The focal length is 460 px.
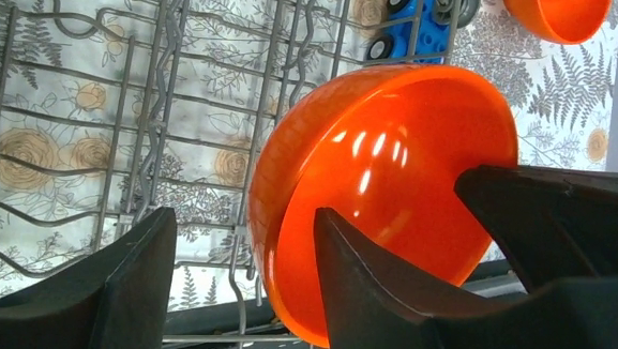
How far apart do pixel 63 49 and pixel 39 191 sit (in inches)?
3.56

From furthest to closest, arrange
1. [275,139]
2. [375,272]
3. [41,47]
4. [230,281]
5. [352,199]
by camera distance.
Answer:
[230,281] > [41,47] > [352,199] > [275,139] > [375,272]

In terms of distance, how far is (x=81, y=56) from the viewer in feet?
0.90

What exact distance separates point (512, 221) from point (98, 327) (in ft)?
0.54

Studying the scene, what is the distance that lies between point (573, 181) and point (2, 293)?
0.31 meters

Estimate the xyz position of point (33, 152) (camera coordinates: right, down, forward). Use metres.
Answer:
(-0.171, -0.013, 0.268)

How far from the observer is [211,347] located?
35.5cm

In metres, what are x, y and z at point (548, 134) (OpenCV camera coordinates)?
(0.262, -0.045, 0.538)

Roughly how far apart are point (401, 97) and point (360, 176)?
0.131ft

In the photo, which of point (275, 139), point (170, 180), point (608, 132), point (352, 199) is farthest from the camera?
point (608, 132)

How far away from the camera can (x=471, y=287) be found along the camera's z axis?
0.50 m

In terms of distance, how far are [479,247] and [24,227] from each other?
0.847 feet

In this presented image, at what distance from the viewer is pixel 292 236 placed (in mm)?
178

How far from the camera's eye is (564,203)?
0.17m

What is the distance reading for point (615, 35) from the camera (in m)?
0.58

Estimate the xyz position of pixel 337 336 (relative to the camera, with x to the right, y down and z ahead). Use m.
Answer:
(0.006, 0.036, 0.104)

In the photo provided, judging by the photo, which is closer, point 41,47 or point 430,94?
point 430,94

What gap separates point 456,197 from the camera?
20.6cm

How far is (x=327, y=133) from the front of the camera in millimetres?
134

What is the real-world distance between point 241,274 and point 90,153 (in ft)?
0.48

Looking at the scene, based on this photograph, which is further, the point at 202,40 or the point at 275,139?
the point at 202,40

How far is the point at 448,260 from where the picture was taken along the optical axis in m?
0.21

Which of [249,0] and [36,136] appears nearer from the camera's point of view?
[36,136]
